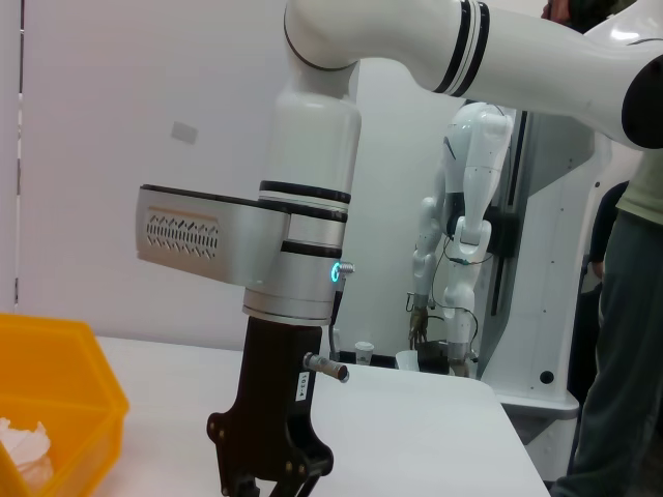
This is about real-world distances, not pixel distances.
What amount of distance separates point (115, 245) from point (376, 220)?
188.5cm

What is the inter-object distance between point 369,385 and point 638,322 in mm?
956

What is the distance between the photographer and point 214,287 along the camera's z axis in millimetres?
799

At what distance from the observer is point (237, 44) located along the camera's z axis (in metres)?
0.751

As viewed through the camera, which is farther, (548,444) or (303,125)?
(548,444)

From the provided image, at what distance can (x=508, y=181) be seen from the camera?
6.748ft

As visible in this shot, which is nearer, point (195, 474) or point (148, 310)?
point (195, 474)

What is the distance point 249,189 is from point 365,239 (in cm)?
187.0

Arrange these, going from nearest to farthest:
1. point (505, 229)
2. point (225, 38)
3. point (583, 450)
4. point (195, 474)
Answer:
point (195, 474)
point (225, 38)
point (583, 450)
point (505, 229)

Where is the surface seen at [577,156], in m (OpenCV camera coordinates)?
(0.771, -0.287, 1.936)

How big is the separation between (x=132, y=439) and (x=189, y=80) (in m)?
0.424

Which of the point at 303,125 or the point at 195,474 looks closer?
the point at 303,125

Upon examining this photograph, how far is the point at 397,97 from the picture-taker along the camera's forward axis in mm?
2521

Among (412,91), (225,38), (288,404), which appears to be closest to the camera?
(288,404)

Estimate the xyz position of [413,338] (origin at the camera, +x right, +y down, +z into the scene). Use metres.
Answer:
(0.348, 0.339, 2.452)

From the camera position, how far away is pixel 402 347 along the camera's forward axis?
2.698m

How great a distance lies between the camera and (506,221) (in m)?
1.979

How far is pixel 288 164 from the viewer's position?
1.240 feet

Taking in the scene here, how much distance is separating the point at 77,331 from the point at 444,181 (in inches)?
70.69

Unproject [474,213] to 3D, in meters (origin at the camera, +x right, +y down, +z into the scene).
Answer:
(0.438, -0.108, 1.839)

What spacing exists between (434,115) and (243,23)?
186.7cm

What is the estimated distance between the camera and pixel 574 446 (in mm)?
2051

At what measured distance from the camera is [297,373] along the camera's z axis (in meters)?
0.373
